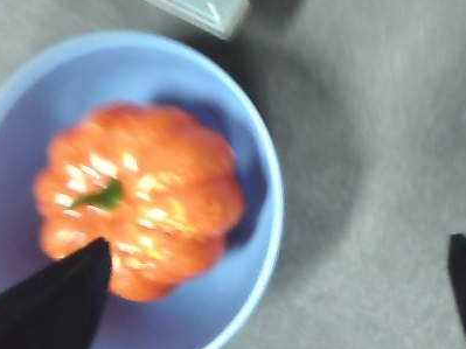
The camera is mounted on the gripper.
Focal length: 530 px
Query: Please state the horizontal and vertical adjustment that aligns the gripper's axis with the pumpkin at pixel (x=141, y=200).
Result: Go 5.2 cm left and 2.6 cm down.
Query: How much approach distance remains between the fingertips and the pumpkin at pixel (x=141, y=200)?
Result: About 7.1 cm, forward only.
